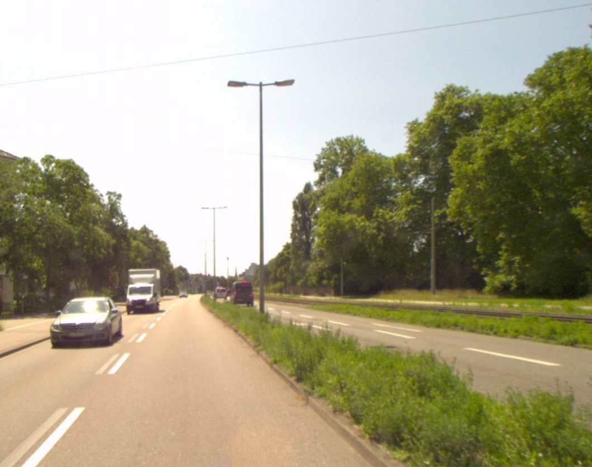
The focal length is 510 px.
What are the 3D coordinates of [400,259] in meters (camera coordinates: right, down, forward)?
(11.66, 3.49, 66.27)

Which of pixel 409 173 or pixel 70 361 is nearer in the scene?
pixel 70 361

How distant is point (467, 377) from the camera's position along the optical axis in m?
9.96

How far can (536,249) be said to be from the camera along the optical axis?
5056 cm

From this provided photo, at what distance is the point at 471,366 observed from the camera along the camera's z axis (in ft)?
37.5

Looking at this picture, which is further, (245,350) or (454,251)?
(454,251)

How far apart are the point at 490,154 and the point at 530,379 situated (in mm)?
40307

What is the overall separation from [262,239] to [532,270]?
37956mm

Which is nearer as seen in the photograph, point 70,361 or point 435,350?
point 70,361

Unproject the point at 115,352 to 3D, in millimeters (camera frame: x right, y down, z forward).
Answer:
(-5059, 3286, 13299)

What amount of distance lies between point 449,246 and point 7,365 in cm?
5857

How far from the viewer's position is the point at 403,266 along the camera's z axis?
68387 millimetres

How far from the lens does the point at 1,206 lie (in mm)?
27811

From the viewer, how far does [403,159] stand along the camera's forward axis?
70.9 meters

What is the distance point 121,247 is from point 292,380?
176 feet

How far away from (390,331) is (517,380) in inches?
416

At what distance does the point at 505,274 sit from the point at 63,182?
40975 millimetres

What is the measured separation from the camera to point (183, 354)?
12768 millimetres

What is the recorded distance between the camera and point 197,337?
17.0 m

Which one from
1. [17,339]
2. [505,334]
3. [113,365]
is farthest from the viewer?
[505,334]

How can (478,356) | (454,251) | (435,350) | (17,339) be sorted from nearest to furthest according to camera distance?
1. (478,356)
2. (435,350)
3. (17,339)
4. (454,251)

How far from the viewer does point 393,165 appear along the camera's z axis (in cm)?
7107

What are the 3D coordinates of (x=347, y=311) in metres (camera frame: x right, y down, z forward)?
(2.98, 5.14, 34.42)
